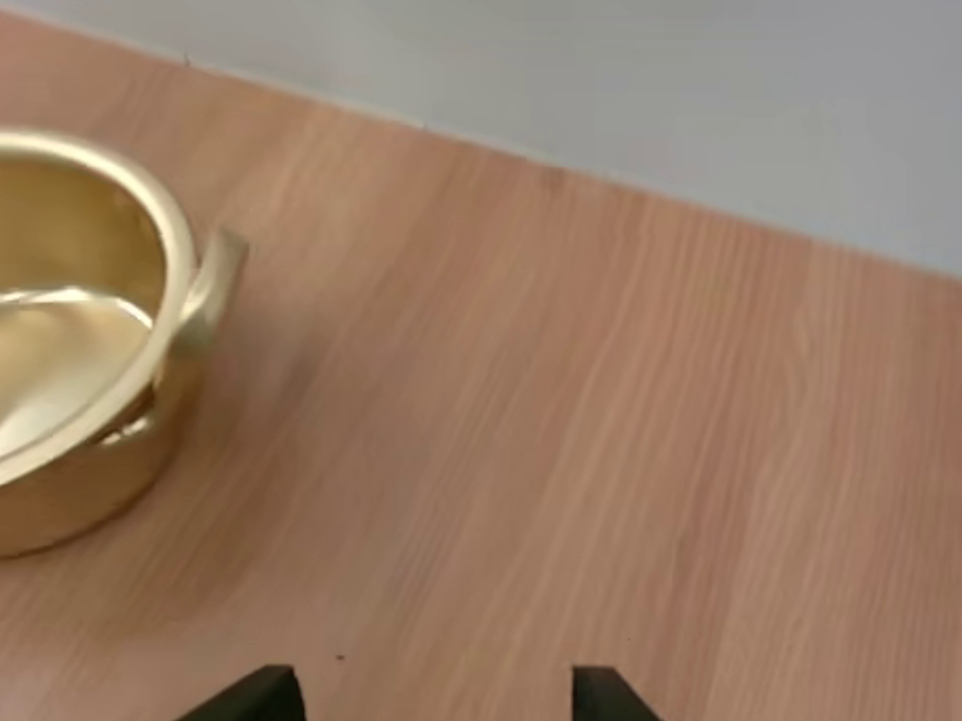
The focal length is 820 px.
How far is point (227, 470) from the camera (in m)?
0.311
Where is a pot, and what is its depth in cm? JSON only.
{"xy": [34, 303], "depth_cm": 33.2}
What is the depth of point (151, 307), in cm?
32.6
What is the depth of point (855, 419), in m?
0.340
